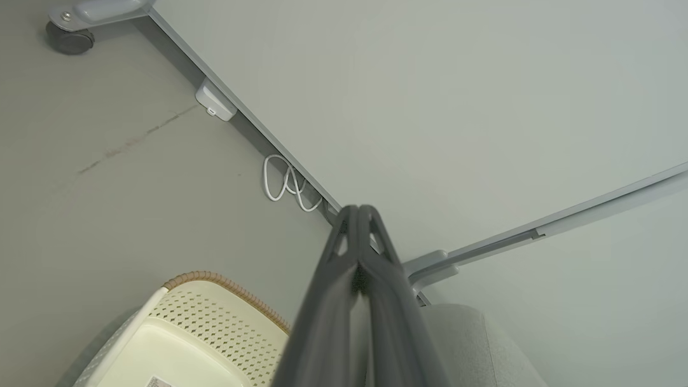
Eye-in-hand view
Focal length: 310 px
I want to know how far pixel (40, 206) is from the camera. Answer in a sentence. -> The distance from the camera to pixel (40, 206) is 43.6 cm.
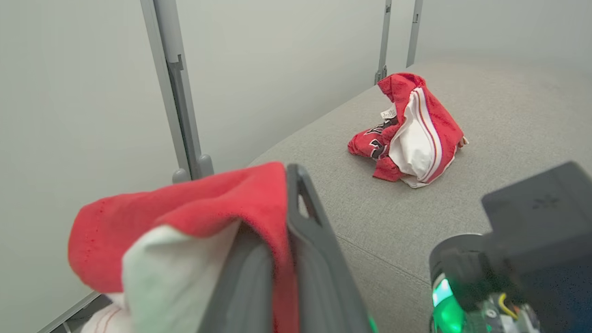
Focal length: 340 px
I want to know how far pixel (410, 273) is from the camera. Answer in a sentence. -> The distance from the camera to pixel (410, 273) is 40.9 cm.
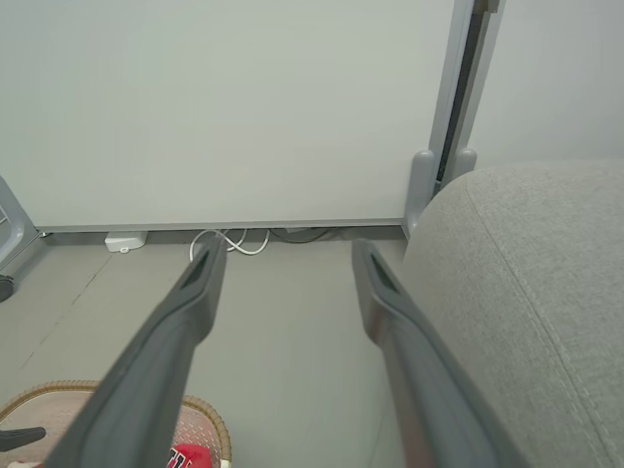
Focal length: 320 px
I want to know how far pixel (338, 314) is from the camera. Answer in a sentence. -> The distance from the camera to pixel (338, 314) is 62.9 cm.
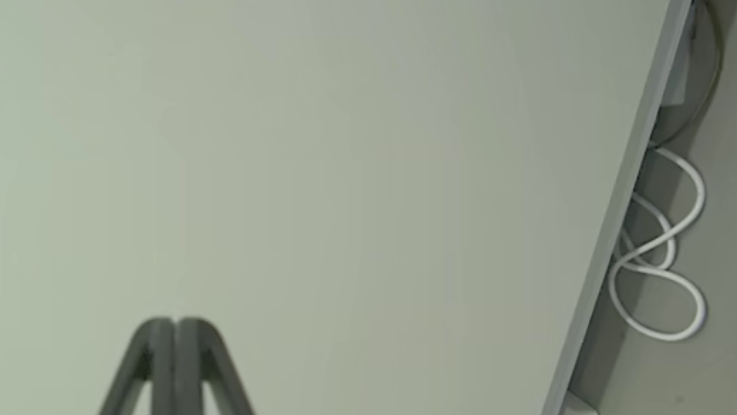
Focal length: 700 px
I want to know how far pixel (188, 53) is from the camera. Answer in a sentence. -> The distance from the camera to pixel (188, 53) is 66.4 cm.
